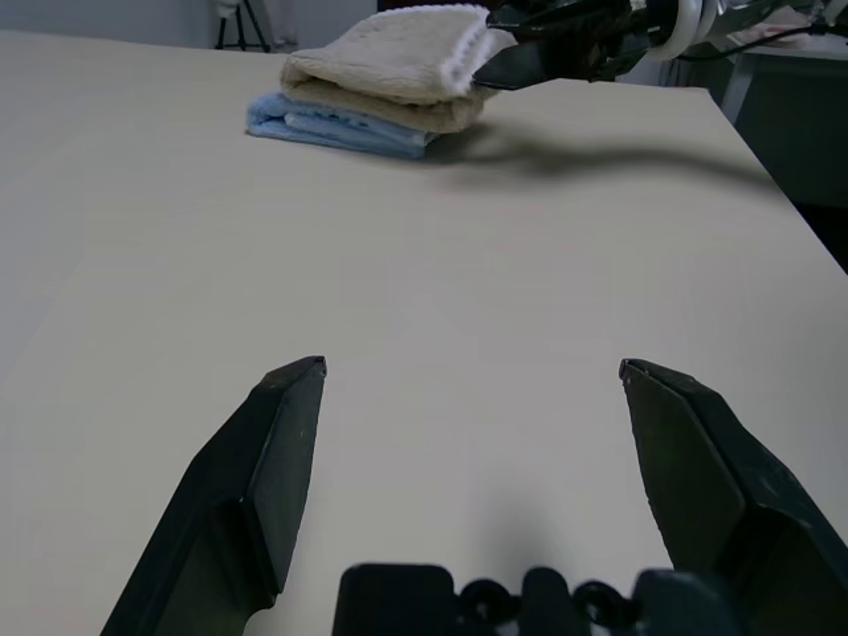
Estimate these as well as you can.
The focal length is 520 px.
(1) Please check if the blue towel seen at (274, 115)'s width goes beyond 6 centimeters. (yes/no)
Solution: No.
